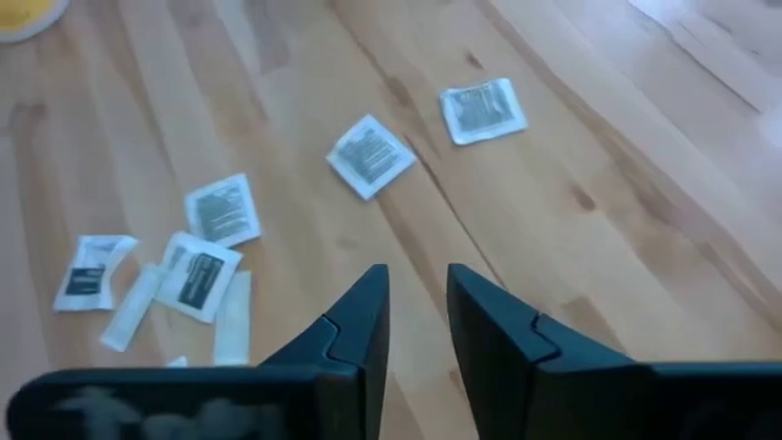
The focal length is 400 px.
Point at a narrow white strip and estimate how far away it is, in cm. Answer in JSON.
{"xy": [232, 324], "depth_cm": 26.7}
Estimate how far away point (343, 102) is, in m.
0.33
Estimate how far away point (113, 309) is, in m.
0.28
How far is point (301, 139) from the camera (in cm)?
31.7
